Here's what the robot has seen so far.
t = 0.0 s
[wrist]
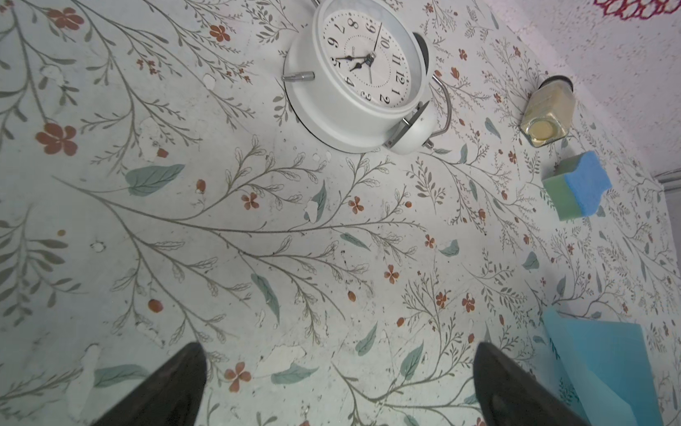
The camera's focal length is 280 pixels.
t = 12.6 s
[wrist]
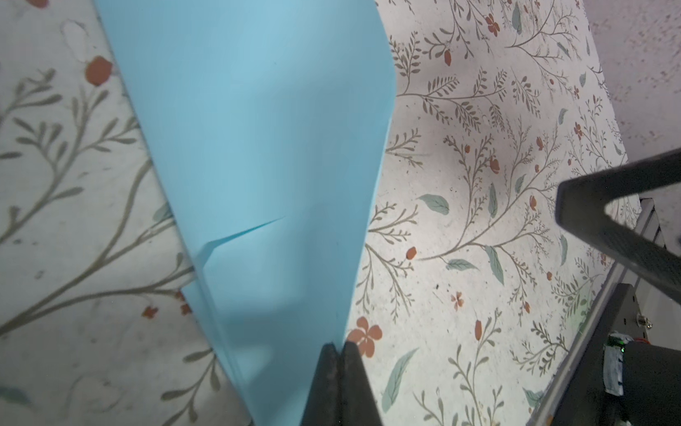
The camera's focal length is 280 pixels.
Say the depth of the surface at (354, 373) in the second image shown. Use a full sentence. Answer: Judging by eye, the surface at (354, 373) in the second image shown is 7.8 centimetres from the camera.
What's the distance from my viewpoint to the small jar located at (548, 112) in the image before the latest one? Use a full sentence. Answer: Judging by eye, the small jar located at (548, 112) in the image before the latest one is 34.9 centimetres from the camera.
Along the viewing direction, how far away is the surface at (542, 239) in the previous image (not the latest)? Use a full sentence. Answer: The surface at (542, 239) in the previous image (not the latest) has a depth from the camera of 35.2 centimetres.
